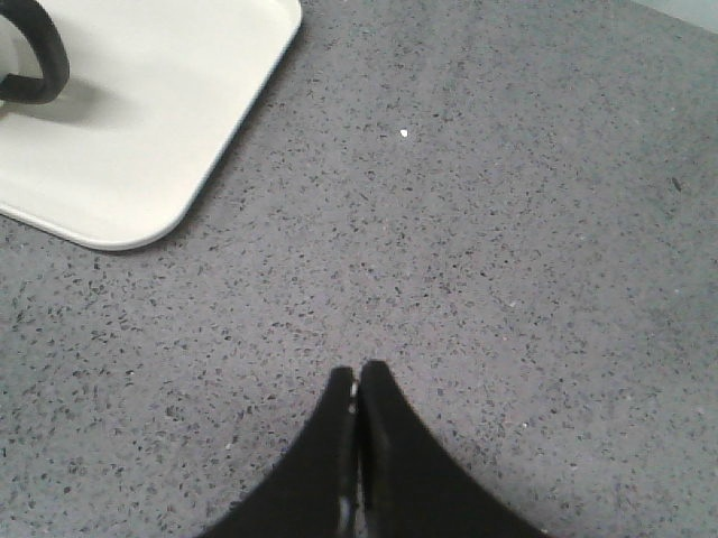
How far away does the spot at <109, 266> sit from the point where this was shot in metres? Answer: 0.258
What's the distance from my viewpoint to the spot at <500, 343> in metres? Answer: 0.275
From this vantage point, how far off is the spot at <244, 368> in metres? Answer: 0.245
